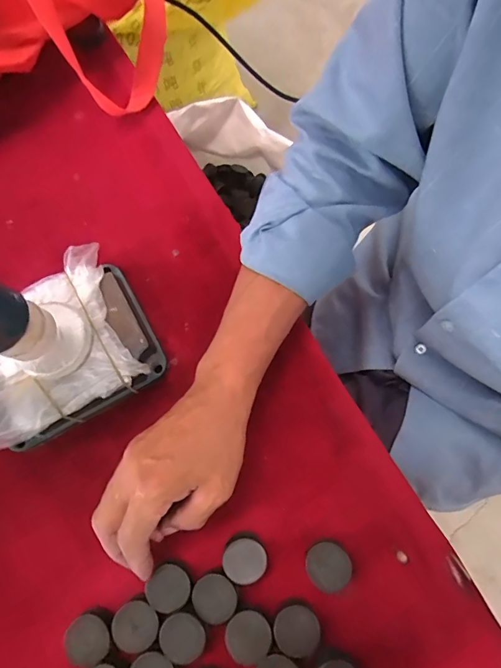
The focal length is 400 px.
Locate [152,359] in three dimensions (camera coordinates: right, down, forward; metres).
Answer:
(-0.084, 0.022, 0.344)

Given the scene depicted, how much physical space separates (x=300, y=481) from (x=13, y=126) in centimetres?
43.7

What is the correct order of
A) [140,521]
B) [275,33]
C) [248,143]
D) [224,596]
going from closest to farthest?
1. [140,521]
2. [224,596]
3. [248,143]
4. [275,33]

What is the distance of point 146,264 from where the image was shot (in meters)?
0.37

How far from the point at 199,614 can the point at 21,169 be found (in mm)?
429

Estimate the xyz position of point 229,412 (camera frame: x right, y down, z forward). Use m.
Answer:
(-0.015, 0.057, 0.290)

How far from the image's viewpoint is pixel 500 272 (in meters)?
0.29

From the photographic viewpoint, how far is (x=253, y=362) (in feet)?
0.99

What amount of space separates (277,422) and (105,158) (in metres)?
0.30

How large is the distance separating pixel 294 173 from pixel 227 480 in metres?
0.24

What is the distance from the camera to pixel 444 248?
1.057 feet

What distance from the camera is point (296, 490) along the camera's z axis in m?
0.33

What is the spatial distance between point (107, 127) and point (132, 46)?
0.09 meters

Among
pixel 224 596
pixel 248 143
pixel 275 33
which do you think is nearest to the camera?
pixel 224 596

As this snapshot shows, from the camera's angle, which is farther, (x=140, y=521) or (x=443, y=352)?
(x=443, y=352)

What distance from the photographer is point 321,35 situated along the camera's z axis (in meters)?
1.60

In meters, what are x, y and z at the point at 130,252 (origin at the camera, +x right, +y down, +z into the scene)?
(-0.113, -0.076, 0.375)

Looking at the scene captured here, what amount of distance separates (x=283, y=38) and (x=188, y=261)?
5.005 ft

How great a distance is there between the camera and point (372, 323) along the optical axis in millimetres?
472

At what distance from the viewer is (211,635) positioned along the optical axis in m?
0.29

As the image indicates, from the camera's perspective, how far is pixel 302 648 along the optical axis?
29.0 cm

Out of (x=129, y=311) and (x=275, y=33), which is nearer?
(x=129, y=311)

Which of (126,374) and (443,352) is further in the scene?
(443,352)
